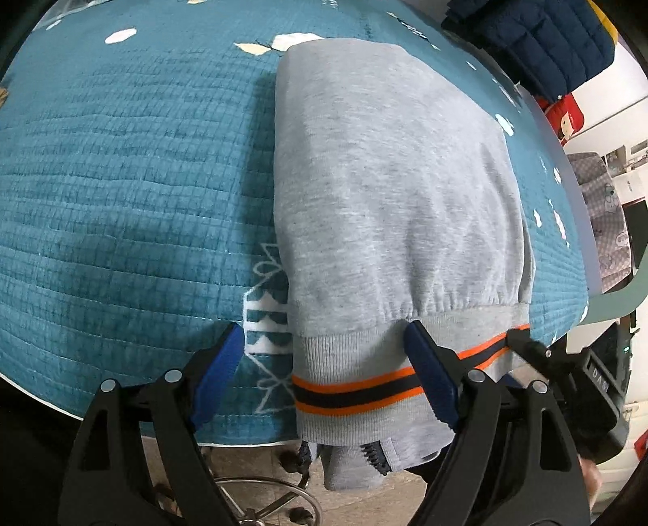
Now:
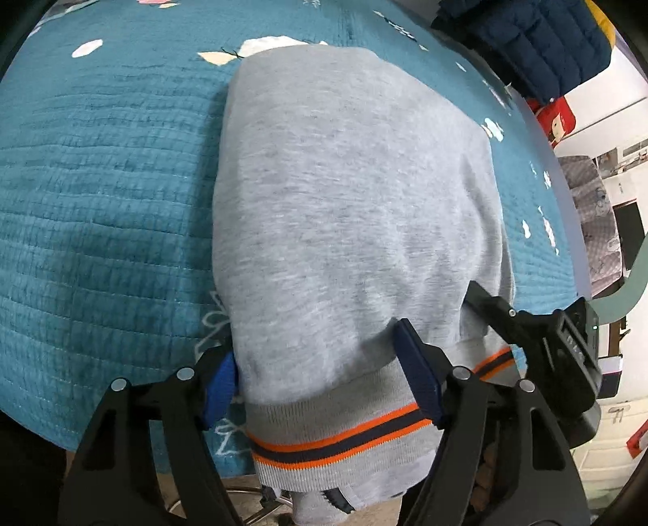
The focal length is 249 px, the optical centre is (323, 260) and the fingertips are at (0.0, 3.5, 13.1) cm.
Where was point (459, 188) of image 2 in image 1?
[481, 169]
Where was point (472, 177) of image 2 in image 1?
[491, 161]
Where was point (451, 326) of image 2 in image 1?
[485, 282]
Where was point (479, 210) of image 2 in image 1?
[498, 189]
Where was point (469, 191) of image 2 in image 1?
[489, 173]
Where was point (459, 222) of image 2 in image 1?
[483, 197]
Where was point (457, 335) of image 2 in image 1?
[490, 293]
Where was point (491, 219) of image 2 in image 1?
[510, 198]
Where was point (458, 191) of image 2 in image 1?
[480, 171]
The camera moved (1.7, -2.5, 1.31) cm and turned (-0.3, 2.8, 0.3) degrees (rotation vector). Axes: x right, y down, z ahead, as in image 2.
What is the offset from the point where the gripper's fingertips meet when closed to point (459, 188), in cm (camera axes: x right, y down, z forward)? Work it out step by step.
Match in image 1: (481, 169)
Lens distortion: too large to triangulate
Depth by eye: about 15.4 cm
Right of the camera: about 9.8 cm
Down from the camera: about -5.2 cm
Offset = (right, down, depth) - fingertips = (9.8, -5.2, 15.4) - (0.0, 3.5, 13.1) = (9.8, -8.7, 2.3) cm
Between the fingers? no
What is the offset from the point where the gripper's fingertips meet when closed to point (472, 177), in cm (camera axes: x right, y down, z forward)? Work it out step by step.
Match in image 1: (491, 161)
Lens distortion: too large to triangulate
Depth by eye: about 16.5 cm
Right of the camera: about 11.9 cm
Down from the camera: about -6.7 cm
Offset = (right, down, depth) - fingertips = (11.9, -6.7, 16.5) - (0.0, 3.5, 13.1) = (11.9, -10.2, 3.4) cm
Between the fingers? no
